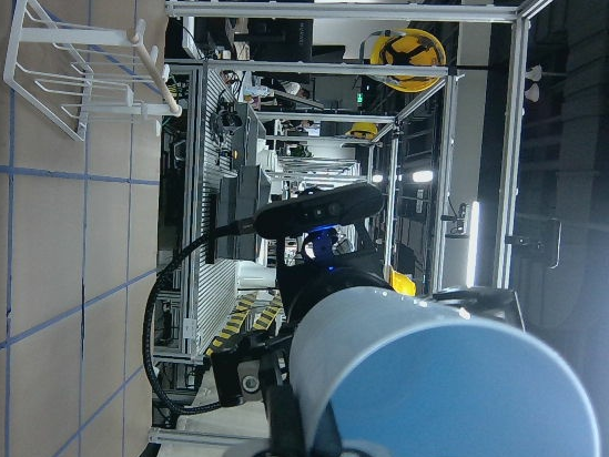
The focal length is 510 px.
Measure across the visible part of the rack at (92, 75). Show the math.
True size ≈ 23.9 cm
Edges: (7, 55), (169, 94)
Size in pixels = √((169 - 7)² + (94 - 55)²) = 167 px
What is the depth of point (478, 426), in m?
0.181
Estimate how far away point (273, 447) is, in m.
0.119
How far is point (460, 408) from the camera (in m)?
0.185
